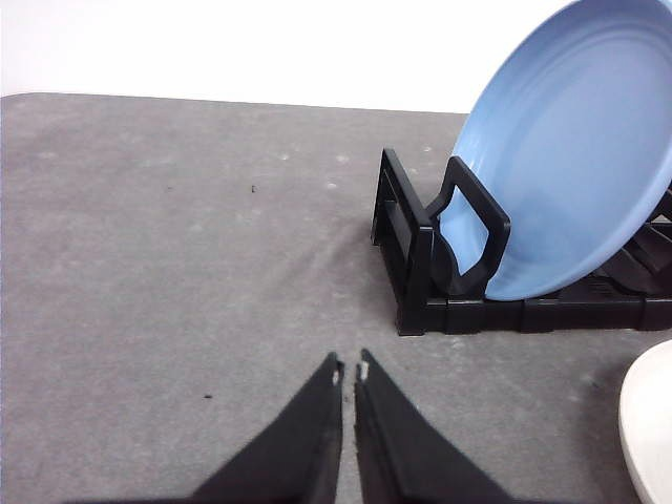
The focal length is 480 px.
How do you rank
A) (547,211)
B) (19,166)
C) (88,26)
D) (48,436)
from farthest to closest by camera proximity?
(88,26) → (19,166) → (547,211) → (48,436)

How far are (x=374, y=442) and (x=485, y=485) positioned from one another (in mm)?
21

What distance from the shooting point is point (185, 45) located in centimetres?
65.6

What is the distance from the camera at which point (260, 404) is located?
0.250 m

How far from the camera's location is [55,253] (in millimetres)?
349

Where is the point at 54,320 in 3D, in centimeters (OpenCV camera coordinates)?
(-17.9, 4.2, 29.1)

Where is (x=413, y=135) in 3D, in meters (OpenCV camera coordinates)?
(0.084, -0.152, 0.630)

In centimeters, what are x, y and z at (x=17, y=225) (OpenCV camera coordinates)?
(-26.1, -2.1, 37.7)

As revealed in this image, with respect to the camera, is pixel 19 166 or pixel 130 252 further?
pixel 19 166

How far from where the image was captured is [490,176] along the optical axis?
0.376 m

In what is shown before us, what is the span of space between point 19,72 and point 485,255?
2.284ft

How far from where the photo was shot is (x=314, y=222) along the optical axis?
0.418m

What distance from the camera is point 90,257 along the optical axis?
347 millimetres

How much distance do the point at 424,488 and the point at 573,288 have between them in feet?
0.970

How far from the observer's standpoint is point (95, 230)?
0.379 m

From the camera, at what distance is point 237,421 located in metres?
0.240

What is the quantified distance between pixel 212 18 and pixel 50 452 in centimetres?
58.5

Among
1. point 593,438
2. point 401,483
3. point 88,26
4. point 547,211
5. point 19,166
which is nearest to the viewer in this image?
point 401,483

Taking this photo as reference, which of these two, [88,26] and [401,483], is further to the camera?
[88,26]

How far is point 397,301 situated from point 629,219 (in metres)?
0.148

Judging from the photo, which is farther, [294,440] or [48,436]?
[48,436]

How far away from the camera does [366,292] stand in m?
0.339
